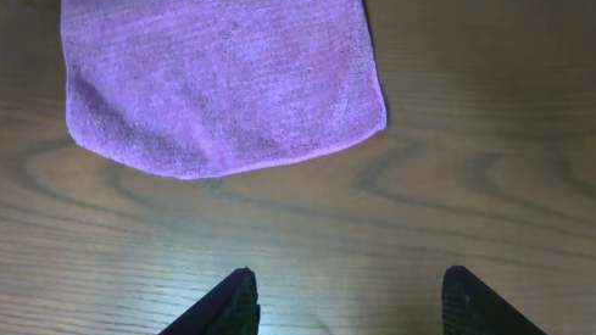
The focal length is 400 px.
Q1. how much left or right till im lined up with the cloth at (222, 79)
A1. Left 11.7 cm.

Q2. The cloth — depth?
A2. 37.1 cm.

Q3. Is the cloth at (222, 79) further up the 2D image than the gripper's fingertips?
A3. Yes.

